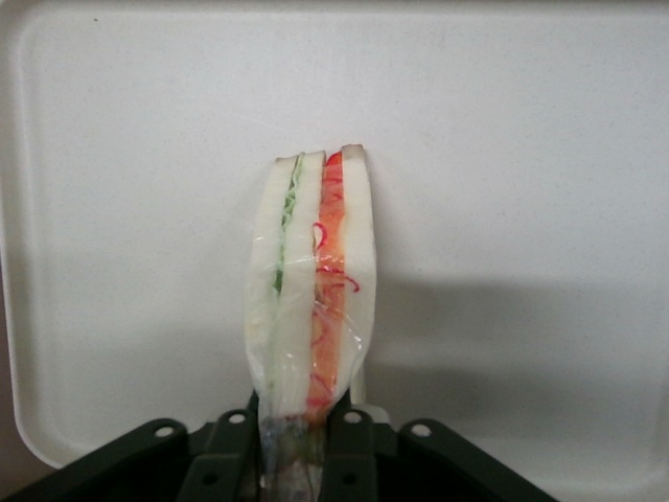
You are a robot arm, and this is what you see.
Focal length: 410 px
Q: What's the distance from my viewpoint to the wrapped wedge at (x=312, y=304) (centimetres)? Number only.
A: 13.6
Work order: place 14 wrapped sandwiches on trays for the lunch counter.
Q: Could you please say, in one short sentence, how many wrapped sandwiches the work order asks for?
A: The work order asks for 14 wrapped sandwiches.
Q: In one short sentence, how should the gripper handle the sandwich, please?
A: Please hold it gently so the soft bread isn't squashed.
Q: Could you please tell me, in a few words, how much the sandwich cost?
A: Sorry, the photo can't tell.
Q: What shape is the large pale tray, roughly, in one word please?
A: Rectangular.
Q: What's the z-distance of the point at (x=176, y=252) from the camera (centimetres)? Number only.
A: 22.5
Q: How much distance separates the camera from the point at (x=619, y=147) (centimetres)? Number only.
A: 20.1
